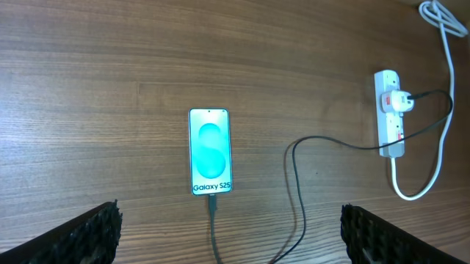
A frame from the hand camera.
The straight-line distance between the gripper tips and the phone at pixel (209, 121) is 0.325 m.
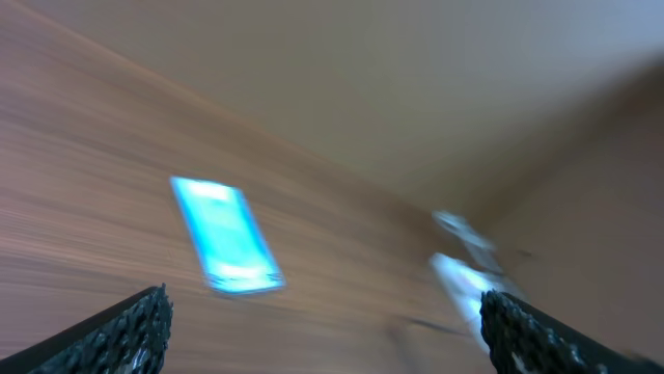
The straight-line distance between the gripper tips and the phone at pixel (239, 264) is 0.261 m.
